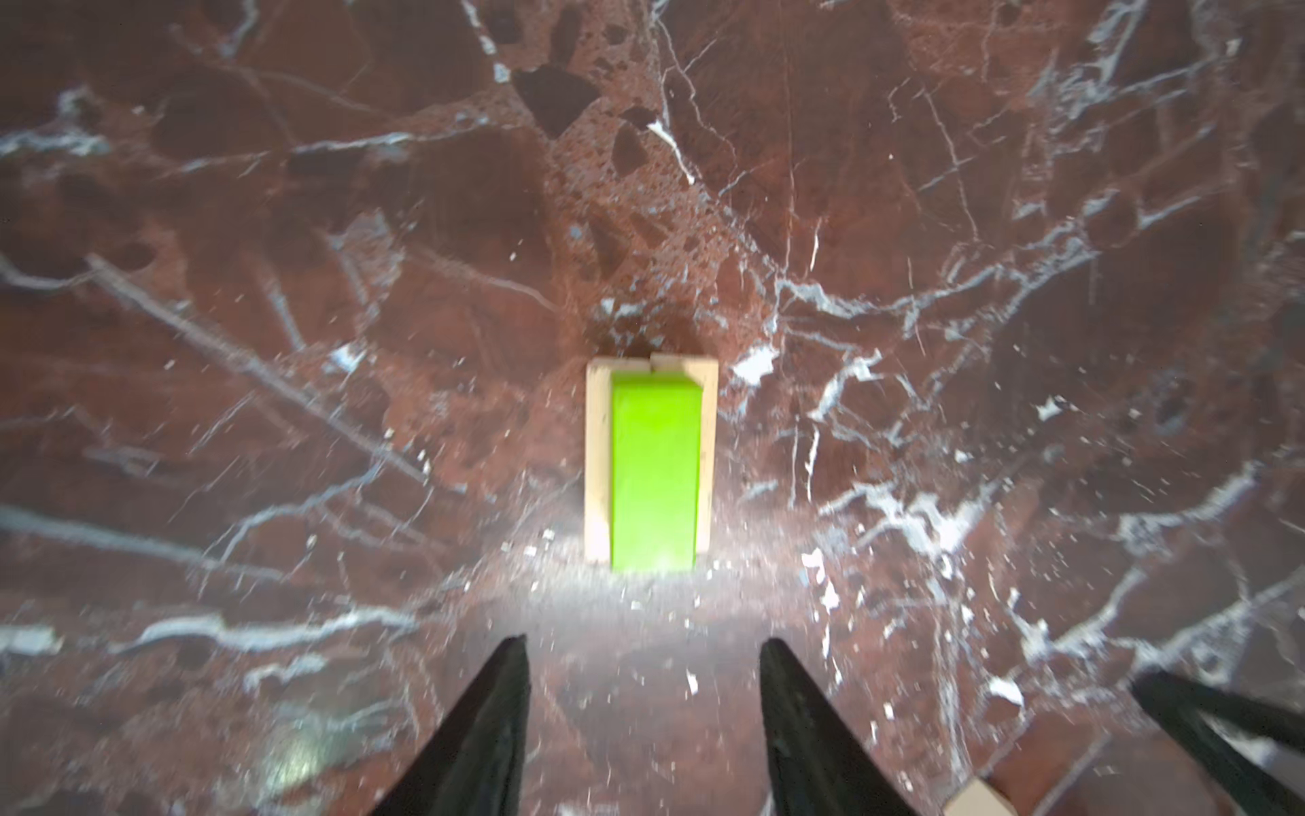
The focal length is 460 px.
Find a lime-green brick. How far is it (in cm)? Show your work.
Pixel: (654, 400)
Edge pixels: (612, 471), (698, 471)
Span in pixels = 698 - 612 = 86 px
True span ≈ 2.8 cm
Distance from the camera = focal length * true span / span in pixels = 460 * 2.8 / 86 = 15.0 cm
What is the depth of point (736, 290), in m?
0.202
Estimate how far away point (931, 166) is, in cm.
20.1
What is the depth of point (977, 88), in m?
0.197
